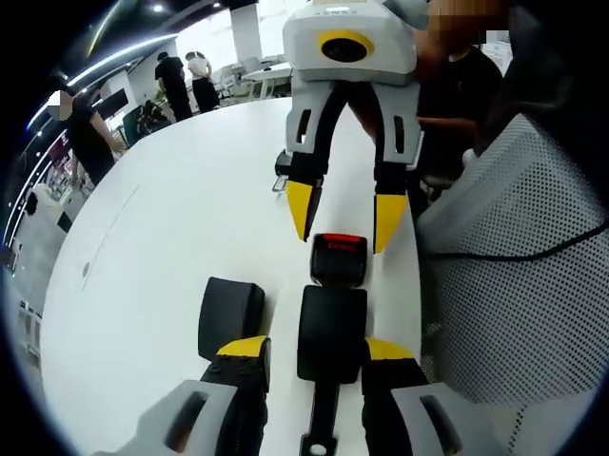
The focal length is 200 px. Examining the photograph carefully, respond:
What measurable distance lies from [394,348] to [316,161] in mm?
130

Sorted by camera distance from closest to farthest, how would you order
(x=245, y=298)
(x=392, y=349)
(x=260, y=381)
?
1. (x=260, y=381)
2. (x=392, y=349)
3. (x=245, y=298)

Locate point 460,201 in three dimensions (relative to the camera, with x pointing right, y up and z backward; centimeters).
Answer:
(15.2, 4.1, -16.6)

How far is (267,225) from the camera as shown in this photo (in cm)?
22.9

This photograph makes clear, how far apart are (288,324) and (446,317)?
0.500ft

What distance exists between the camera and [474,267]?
0.14m

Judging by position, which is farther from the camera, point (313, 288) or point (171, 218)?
point (171, 218)

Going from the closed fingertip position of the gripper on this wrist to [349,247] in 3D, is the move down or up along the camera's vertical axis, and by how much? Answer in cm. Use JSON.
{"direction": "up", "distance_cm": 5.3}

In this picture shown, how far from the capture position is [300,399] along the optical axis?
0.13 m

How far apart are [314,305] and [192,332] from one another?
0.13 meters

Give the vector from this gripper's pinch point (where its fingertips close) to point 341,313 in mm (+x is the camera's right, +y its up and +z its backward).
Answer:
(17, 6, -26)

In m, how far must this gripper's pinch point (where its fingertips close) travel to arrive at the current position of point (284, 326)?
0.06

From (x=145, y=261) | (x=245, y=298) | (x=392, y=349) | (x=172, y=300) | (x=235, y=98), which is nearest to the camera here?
(x=392, y=349)

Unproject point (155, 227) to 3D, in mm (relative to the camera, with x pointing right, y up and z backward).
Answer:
(-249, 22, -247)

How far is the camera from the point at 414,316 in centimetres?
16.1

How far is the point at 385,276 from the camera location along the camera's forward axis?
18.6 centimetres

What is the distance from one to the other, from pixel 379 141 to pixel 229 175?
25.1cm

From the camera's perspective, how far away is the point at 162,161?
378 mm

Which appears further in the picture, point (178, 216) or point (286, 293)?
point (178, 216)

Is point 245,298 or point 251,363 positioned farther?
point 245,298

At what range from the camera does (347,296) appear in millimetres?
147

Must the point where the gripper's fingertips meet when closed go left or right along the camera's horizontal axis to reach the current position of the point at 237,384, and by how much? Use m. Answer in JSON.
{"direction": "left", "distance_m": 0.031}

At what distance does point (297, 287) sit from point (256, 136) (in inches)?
13.35

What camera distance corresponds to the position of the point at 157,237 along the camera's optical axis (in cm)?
23.5

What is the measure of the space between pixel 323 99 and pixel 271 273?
0.532ft

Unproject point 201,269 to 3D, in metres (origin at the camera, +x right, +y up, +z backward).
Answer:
(-0.127, -0.031, -0.202)

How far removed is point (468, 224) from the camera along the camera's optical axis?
0.15 meters
